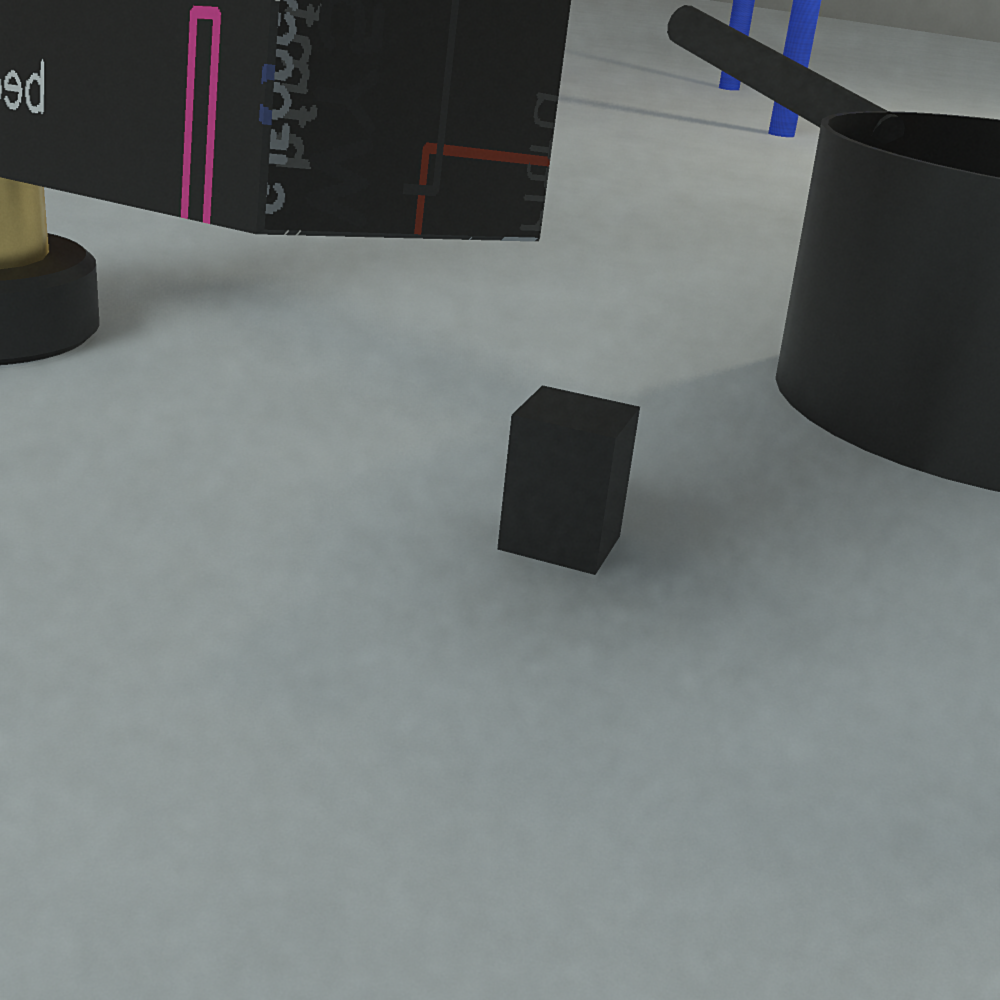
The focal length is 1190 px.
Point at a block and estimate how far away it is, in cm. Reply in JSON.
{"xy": [567, 478], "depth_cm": 36.2}
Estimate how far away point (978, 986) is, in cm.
23.7
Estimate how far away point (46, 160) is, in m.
0.198
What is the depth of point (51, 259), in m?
0.499
